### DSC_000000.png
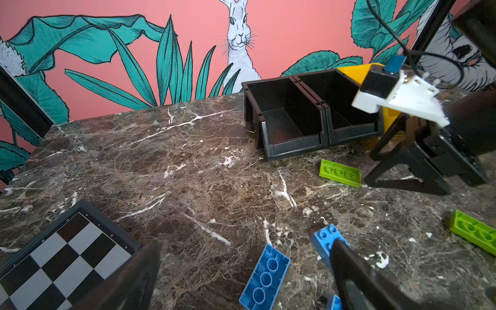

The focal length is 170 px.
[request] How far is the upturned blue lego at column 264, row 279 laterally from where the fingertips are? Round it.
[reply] right: 1 inch
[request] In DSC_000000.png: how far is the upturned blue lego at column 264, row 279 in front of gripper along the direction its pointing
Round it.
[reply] 2 inches
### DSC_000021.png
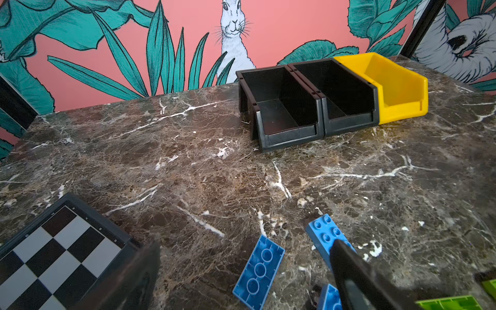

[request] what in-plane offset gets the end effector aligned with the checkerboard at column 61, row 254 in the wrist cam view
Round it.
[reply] left: 8 inches, down: 4 inches
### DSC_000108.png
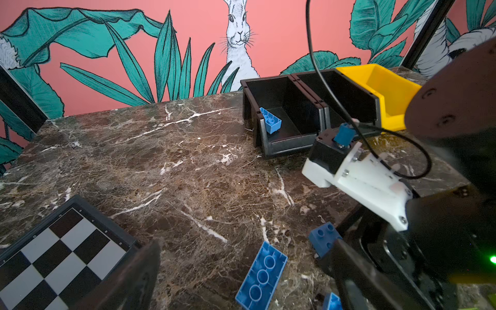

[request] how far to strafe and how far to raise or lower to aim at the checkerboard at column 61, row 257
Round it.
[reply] left: 8 inches, down: 4 inches
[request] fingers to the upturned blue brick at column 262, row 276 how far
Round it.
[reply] 5 inches
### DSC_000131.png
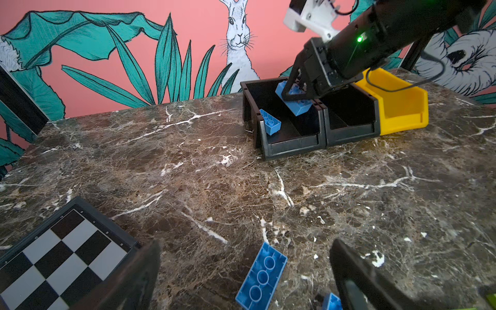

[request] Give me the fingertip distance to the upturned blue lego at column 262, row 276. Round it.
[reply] 5 inches
